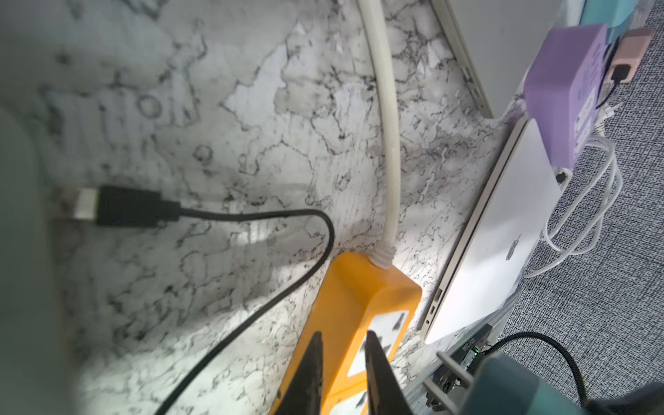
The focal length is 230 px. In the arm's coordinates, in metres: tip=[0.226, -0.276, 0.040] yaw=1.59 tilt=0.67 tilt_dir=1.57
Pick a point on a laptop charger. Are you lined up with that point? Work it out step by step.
Laptop charger: at (563, 78)
Spot straight below the gripper: (300, 295)
Error right in the picture ≈ 0.209 m
Error up in the picture ≈ 0.091 m
Picture right, in the arm's axes = (cos(yaw), sin(yaw)) = (cos(1.59), sin(1.59)) = (-0.019, 1.000)
Picture up, in the arm's axes = (-sin(yaw), cos(yaw)) = (-1.000, -0.019)
Move = error right × picture right + error up × picture up = 0.209 × (-0.019, 1.000) + 0.091 × (-1.000, -0.019) = (-0.095, 0.207) m
New position = tip + move = (0.226, -0.276) + (-0.095, 0.207) = (0.131, -0.069) m
Length of the move = √((-0.095)² + 0.207²) = 0.228 m
Lined up (within 0.02 m)? 0.228 ≥ 0.02, so no
